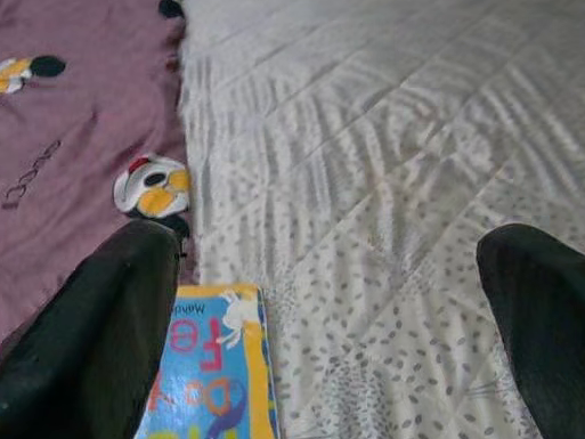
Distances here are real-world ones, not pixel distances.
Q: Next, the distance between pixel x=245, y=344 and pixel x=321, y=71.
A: around 446 millimeters
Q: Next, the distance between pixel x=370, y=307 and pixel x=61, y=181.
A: around 344 millimeters
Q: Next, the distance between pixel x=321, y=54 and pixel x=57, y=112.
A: around 382 millimeters
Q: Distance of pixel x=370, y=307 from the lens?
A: around 430 millimeters
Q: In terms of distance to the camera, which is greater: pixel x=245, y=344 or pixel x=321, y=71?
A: pixel x=321, y=71
